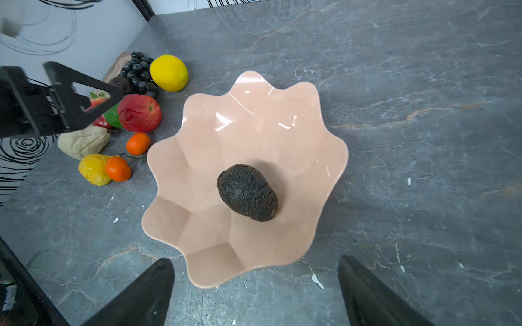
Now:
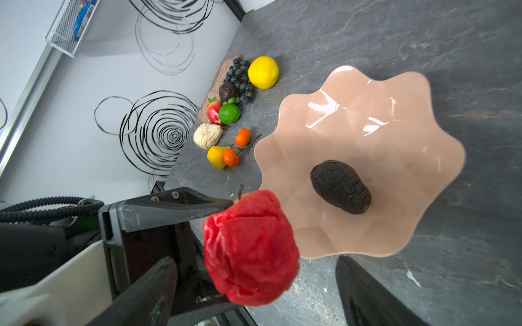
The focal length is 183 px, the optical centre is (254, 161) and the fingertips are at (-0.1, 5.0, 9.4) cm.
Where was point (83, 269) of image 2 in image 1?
out of view
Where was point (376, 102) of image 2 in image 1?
[279, 109]
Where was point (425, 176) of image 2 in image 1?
[320, 176]
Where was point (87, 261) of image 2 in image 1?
out of view
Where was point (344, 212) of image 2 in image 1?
[252, 221]
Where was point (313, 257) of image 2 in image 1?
[220, 282]
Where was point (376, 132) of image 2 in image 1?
[280, 136]
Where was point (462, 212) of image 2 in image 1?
[347, 207]
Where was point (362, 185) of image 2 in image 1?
[269, 188]
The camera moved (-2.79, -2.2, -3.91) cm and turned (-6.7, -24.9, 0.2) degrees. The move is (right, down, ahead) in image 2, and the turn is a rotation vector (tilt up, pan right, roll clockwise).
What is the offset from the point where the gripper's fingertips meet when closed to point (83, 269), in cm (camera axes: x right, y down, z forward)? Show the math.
In image 1: out of view, so can't triangulate
Depth by eye ≈ 12.1 cm
Right of the camera ≈ -11.4 cm
Down from the camera ≈ 6.7 cm
Offset = (right, down, depth) − fingertips = (-11.4, 6.7, 12.1) − (-0.1, 5.0, 9.4) = (-11.3, 1.7, 2.7) cm
Between the fingers? no
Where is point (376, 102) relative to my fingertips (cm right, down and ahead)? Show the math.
In image 1: (279, 109)
Lens distortion: small
Corrected for the turn = (279, 109) rotated by (6.7, 24.9, -0.2) degrees = (375, 72)
Shift in y = 72 − 102 = -30 px
Pixels from centre = 72 − 161 = -89 px
Depth = (focal length × move down − pixels from centre × move ahead) / shift = (183 × (-2.2) − (-89) × (-3.91)) / (-30) = (-402.6 − 347.99) / (-30) = -750.59 / (-30) = 25.0 cm
Right of the camera ≈ 16.7 cm
Down from the camera ≈ -7.7 cm
Offset = (right, down, depth) − fingertips = (16.7, -7.7, 25.0) − (-0.1, 5.0, 9.4) = (16.8, -12.7, 15.6) cm
Between the fingers? no
